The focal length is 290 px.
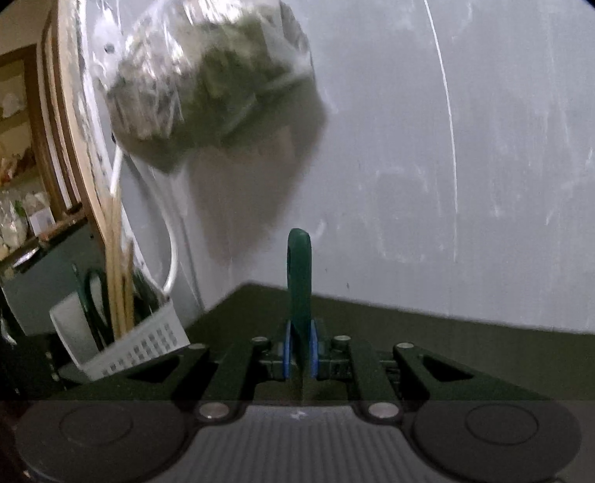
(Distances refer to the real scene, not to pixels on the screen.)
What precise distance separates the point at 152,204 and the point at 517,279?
0.709 meters

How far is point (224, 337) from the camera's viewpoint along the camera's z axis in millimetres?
407

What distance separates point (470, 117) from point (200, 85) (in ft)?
0.904

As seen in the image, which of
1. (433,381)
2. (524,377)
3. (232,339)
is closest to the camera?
(433,381)

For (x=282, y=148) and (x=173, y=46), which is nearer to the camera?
(x=173, y=46)

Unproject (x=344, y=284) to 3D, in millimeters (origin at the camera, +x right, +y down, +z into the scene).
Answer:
(71, 64, 426)

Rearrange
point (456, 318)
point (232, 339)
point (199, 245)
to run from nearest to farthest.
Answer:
point (456, 318), point (232, 339), point (199, 245)

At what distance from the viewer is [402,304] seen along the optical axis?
1.253 ft

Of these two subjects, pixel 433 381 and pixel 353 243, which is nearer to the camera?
pixel 433 381

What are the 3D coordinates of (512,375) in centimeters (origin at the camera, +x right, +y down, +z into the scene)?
(23.7, 14.4, 22.6)

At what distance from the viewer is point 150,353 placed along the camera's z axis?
22.6cm

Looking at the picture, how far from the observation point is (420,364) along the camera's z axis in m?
0.074

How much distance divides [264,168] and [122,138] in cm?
20.9

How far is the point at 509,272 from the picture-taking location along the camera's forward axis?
0.903ft

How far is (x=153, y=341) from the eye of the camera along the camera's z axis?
0.229 meters

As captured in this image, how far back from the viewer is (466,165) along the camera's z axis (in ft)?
0.862

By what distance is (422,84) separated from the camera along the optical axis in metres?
0.250

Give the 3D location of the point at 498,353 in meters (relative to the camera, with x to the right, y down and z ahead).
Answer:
(0.237, 0.129, 0.262)

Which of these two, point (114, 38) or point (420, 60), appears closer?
point (420, 60)

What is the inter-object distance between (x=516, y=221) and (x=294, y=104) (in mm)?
301

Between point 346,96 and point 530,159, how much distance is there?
0.217m

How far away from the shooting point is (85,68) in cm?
42.7

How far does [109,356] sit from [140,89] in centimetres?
27.7
